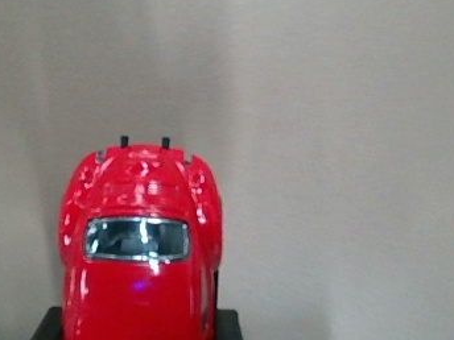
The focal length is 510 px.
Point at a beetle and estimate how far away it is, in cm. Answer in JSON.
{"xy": [141, 206], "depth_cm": 12.9}
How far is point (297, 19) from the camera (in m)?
0.208
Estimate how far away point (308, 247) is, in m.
0.224
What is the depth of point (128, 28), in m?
0.207
